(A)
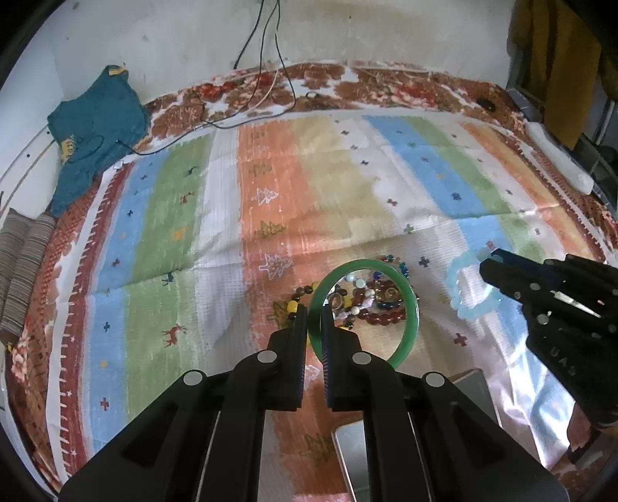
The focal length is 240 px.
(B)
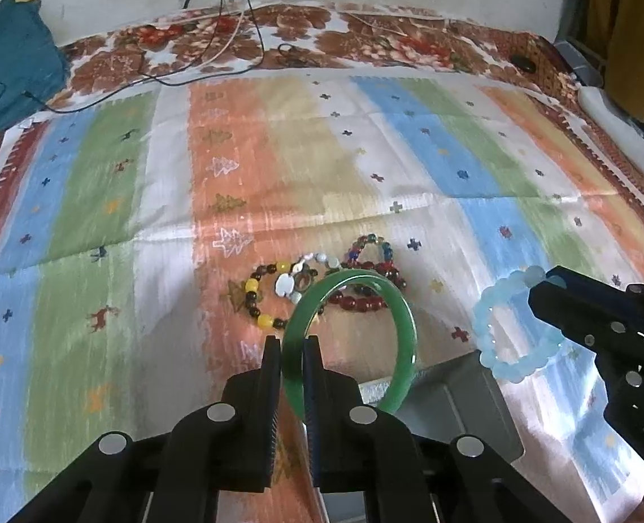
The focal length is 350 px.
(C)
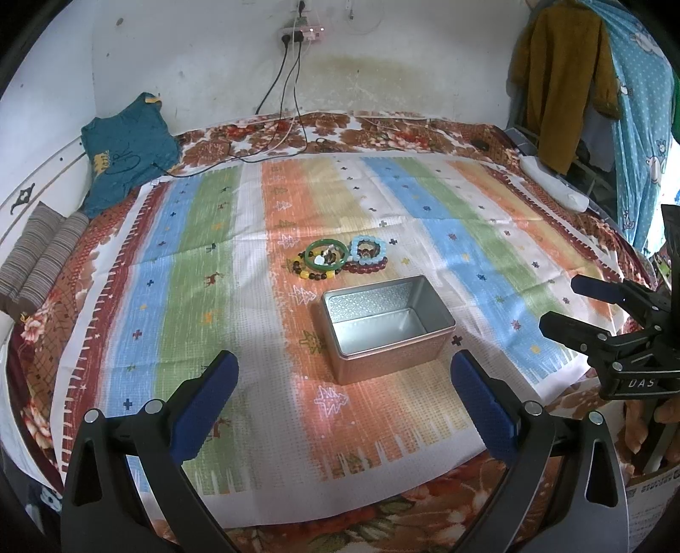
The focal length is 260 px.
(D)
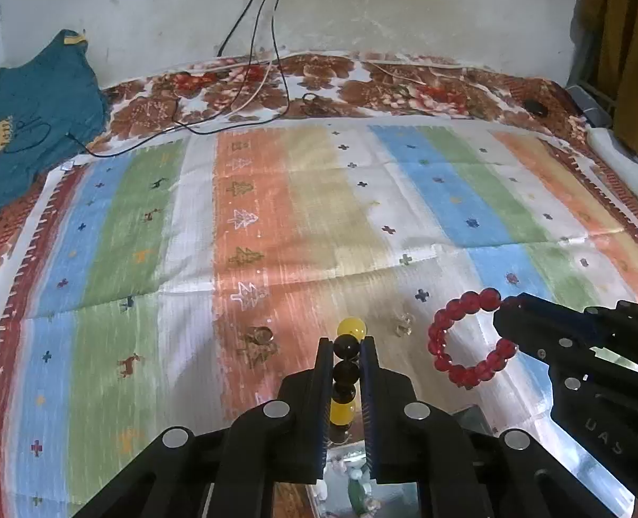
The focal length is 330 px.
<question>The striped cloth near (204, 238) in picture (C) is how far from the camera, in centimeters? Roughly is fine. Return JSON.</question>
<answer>{"estimate_cm": 46}</answer>
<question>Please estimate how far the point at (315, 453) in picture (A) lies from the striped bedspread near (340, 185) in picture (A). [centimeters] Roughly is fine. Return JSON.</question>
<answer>{"estimate_cm": 37}</answer>
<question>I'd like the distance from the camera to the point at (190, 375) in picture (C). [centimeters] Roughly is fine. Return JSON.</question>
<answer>{"estimate_cm": 27}</answer>
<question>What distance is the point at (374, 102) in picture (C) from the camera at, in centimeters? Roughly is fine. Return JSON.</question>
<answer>{"estimate_cm": 97}</answer>
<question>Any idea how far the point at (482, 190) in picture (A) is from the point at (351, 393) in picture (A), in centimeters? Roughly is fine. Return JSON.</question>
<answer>{"estimate_cm": 49}</answer>
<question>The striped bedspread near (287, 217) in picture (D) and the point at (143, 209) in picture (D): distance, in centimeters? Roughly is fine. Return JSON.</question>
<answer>{"estimate_cm": 23}</answer>
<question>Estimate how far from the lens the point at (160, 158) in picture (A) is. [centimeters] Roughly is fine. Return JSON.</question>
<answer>{"estimate_cm": 45}</answer>
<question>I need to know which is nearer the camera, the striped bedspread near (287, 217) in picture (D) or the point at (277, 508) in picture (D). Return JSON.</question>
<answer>{"estimate": "point at (277, 508) in picture (D)"}</answer>
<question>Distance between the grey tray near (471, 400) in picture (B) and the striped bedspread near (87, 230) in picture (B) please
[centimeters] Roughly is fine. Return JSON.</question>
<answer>{"estimate_cm": 43}</answer>
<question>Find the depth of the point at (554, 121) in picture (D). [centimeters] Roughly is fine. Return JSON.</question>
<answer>{"estimate_cm": 80}</answer>
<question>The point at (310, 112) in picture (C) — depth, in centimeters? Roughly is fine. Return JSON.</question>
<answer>{"estimate_cm": 94}</answer>
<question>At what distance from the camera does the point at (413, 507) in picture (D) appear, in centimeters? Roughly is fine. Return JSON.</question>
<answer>{"estimate_cm": 20}</answer>
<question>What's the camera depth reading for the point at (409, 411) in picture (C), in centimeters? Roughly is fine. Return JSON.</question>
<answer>{"estimate_cm": 26}</answer>
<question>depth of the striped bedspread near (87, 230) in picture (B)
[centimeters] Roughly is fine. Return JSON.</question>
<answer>{"estimate_cm": 33}</answer>
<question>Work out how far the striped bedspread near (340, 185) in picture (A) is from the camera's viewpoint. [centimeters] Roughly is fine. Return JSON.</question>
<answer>{"estimate_cm": 37}</answer>
